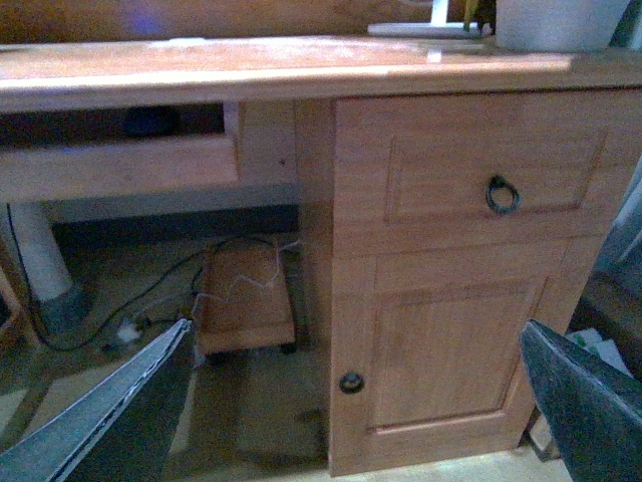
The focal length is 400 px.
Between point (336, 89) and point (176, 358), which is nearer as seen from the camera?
point (176, 358)

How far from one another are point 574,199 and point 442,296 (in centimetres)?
21.6

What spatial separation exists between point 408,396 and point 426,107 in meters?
0.49

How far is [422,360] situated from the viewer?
65.1 cm

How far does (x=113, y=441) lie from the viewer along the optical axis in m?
0.07

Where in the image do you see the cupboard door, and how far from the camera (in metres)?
[441,351], 0.648 metres

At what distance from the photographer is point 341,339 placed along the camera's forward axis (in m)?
0.59

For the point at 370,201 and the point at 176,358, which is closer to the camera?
the point at 176,358

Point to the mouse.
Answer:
[151,121]

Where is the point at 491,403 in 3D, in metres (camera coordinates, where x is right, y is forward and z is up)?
(0.319, 0.745, -0.296)

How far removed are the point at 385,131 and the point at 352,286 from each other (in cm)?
21.3

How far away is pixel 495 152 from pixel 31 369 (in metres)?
1.21

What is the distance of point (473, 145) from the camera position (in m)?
0.46

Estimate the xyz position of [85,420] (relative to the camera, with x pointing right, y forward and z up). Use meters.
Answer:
(-0.040, 0.067, -0.029)

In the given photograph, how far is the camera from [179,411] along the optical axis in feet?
0.30

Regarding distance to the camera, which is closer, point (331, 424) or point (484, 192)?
point (484, 192)

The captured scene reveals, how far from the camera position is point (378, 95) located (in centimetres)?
41.1

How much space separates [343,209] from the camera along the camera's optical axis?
18.72 inches

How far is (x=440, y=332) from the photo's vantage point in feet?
2.04
